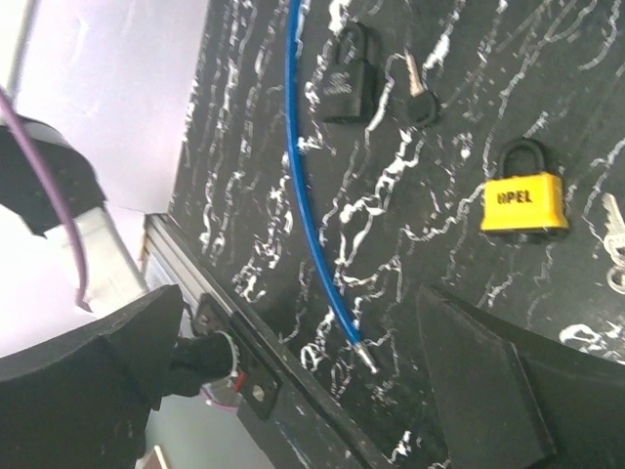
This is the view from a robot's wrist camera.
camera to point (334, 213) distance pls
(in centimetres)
about 42.9cm
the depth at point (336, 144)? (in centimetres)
about 42.2cm
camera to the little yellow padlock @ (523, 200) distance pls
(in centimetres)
about 27.1cm
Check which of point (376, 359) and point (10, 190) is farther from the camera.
point (376, 359)
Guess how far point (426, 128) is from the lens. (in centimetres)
about 34.9cm
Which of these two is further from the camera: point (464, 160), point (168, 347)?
point (464, 160)
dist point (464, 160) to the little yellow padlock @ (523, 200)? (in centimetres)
about 6.8cm
